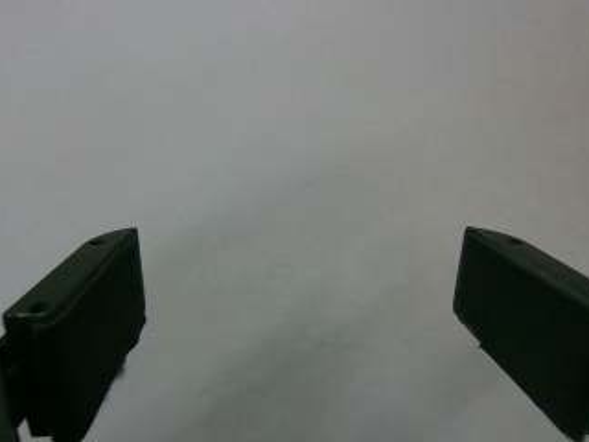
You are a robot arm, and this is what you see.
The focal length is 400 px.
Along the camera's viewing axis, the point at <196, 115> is 20.8 centimeters out.
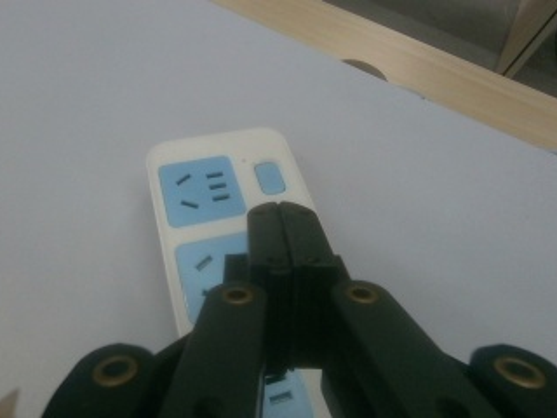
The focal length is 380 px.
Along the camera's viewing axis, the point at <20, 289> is 16.2 centimeters out.
